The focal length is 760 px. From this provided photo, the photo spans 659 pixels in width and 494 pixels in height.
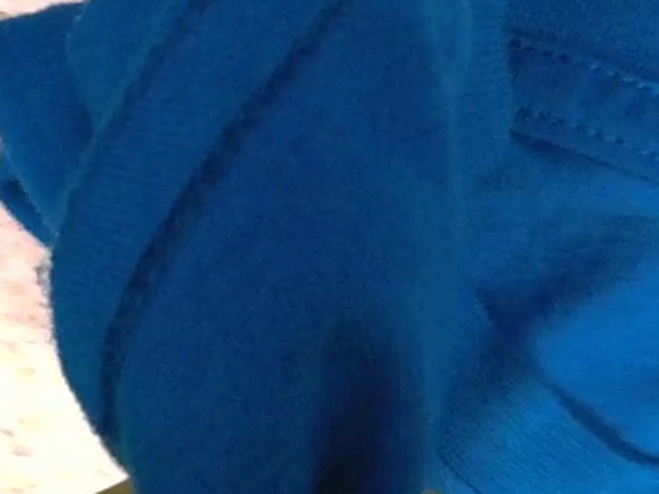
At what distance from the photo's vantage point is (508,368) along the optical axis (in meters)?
0.16

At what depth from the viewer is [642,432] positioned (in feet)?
0.52

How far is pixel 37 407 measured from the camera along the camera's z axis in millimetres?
197

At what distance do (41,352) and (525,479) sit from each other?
12.2 cm

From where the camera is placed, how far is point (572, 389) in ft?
0.52

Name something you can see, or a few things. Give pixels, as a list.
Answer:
- t-shirt (277,255)

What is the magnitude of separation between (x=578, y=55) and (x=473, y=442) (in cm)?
7.8

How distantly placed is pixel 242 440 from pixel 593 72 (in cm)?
11.5

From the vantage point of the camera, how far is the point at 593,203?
0.15 m

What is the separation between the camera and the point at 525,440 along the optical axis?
0.507 feet

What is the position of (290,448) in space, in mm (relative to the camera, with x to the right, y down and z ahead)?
(-3, 16, 61)

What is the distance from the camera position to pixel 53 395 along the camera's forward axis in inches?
7.70

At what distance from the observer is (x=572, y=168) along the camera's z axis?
0.15m

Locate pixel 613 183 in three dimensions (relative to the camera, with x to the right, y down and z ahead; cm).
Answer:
(5.5, -1.2, 15.2)
